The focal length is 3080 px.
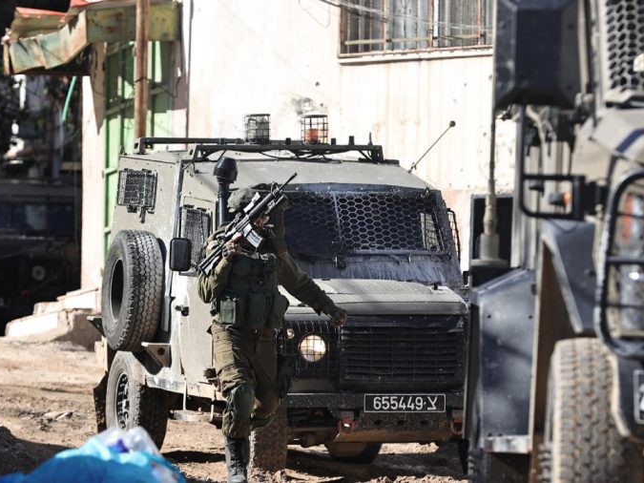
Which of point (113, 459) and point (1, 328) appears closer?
point (113, 459)

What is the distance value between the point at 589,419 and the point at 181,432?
14.4 m

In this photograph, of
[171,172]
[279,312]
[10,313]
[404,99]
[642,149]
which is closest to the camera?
[642,149]

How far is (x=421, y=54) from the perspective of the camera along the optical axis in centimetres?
3334

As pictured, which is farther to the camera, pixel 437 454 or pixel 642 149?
pixel 437 454

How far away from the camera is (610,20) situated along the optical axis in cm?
1181

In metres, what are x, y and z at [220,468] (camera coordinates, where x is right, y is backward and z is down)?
(-0.67, -20.46, 1.50)

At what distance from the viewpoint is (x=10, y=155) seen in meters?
78.4

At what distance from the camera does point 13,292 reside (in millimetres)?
41809

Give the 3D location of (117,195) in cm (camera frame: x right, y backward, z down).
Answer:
(-147, -2221, -33)

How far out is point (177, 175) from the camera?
64.2ft

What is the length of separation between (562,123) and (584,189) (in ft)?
4.50

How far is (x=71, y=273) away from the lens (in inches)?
1701

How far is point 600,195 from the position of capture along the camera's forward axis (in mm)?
10073

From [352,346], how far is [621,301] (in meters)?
8.03

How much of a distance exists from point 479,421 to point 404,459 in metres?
10.2

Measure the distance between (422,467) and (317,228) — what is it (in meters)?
2.75

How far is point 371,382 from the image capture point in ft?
57.4

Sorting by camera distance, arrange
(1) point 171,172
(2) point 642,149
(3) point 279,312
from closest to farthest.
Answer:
(2) point 642,149, (3) point 279,312, (1) point 171,172

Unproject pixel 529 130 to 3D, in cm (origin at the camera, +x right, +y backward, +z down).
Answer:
(85, -1257, -45)

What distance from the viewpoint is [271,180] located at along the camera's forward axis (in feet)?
62.8

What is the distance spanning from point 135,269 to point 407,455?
12.5ft

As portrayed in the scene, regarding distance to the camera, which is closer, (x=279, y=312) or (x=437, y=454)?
(x=279, y=312)
